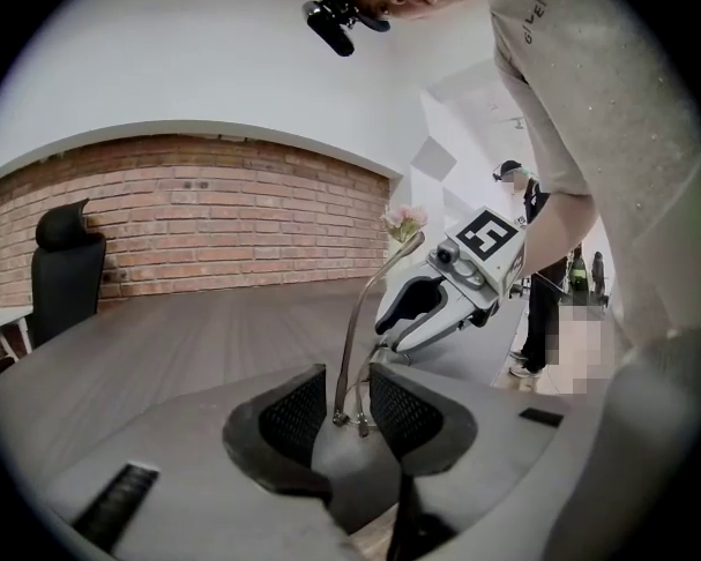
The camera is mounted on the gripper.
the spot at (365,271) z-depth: 1.105 metres.
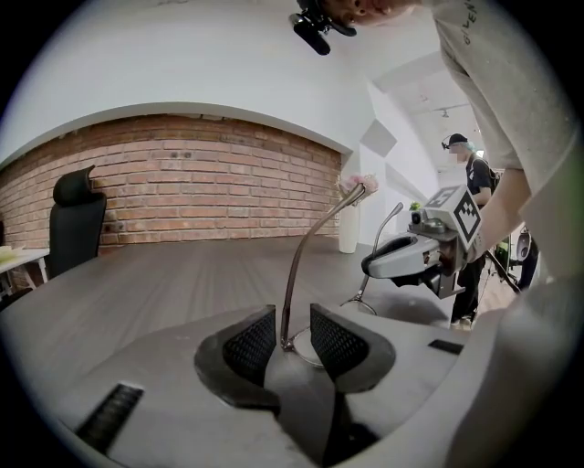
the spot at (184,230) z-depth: 0.600 metres.
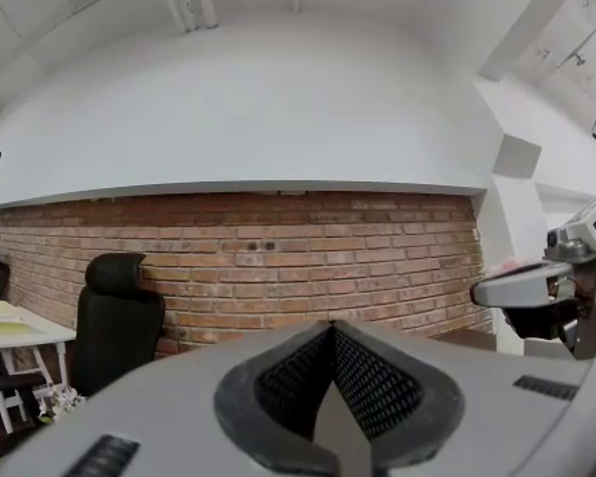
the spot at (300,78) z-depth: 0.897 metres.
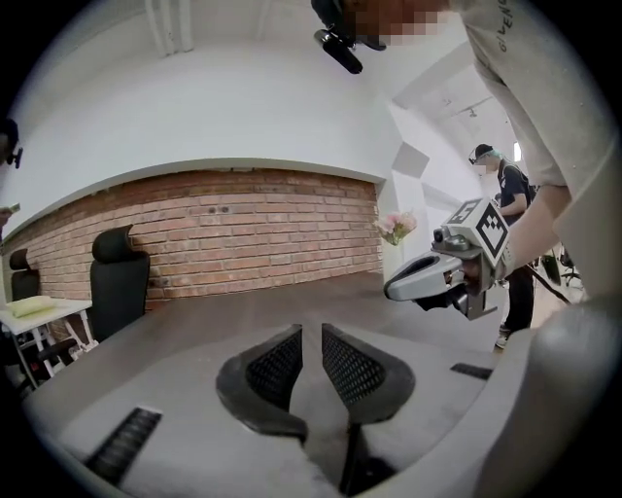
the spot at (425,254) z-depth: 0.208 metres.
